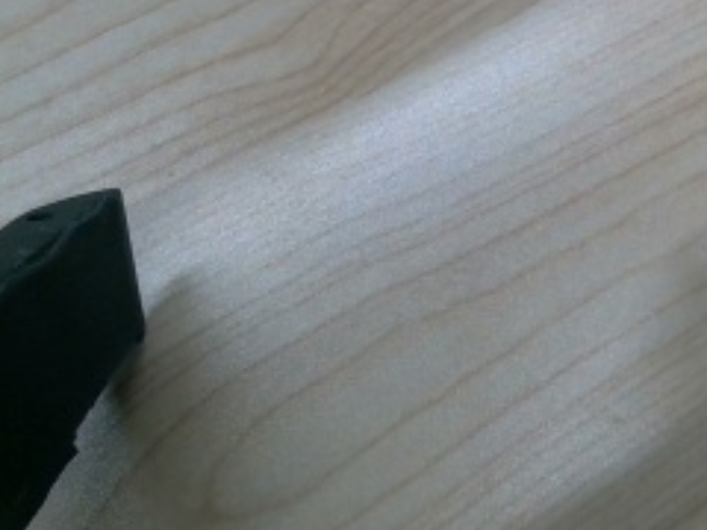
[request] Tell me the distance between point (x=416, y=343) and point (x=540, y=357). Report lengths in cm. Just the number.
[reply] 2
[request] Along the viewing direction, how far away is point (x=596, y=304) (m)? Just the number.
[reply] 0.10
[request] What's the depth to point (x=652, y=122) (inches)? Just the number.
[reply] 4
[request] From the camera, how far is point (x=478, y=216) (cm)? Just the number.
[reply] 10
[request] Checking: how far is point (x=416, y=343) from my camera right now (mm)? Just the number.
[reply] 98
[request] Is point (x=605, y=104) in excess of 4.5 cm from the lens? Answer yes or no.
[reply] yes
